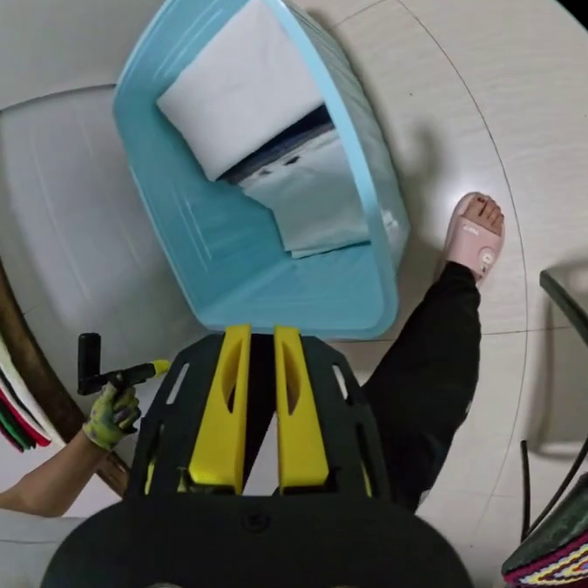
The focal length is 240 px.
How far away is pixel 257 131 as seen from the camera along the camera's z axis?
1.138 feet

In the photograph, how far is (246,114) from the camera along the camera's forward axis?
335mm

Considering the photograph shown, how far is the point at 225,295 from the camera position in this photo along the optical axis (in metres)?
0.520

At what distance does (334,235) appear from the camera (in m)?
0.542

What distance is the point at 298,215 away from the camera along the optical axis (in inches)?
22.23

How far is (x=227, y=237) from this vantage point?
0.529m

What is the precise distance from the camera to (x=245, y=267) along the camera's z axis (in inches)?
22.06

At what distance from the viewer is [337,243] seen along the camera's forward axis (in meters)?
0.550

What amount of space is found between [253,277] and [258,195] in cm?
19.3

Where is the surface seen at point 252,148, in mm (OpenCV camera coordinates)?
(-62, -240, 368)

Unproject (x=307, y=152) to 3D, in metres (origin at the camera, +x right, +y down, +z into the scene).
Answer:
(0.030, -0.259, 0.419)

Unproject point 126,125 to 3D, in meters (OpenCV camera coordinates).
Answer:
(-0.310, -0.346, 0.355)

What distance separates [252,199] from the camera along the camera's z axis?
0.581m
